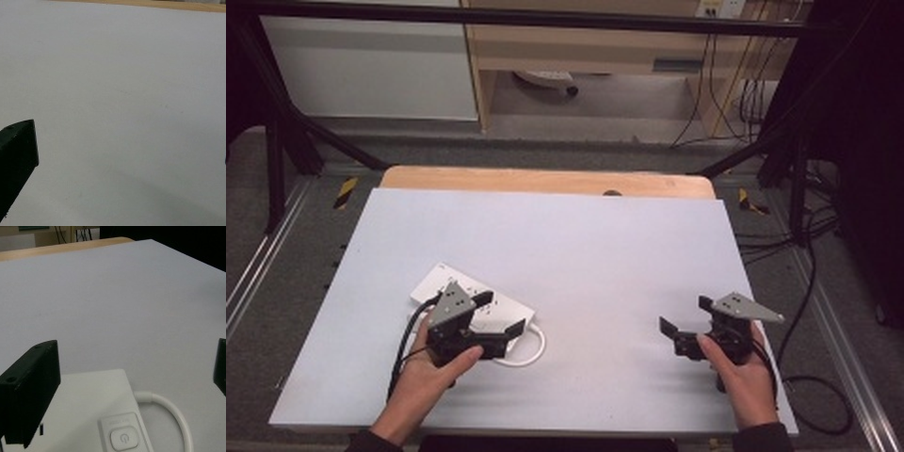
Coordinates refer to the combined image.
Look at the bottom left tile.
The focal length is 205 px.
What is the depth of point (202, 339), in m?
0.268
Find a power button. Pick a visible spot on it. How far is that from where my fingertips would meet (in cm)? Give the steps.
Where the fingertips would meet: pixel (132, 352), depth ~ 11.4 cm
Power button: pixel (121, 438), depth ~ 13.5 cm
Ahead = object depth - fingertip depth = 13.5 - 11.4 = 2.1 cm
Right of the fingertips ~ -0.5 cm
Down from the fingertips ~ 5.8 cm
Distance = sqrt(ahead**2 + right**2 + down**2) = sqrt(2.1**2 + (-0.5)**2 + 5.8**2) = 6.2 cm
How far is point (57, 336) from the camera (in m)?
0.235
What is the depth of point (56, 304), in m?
0.282
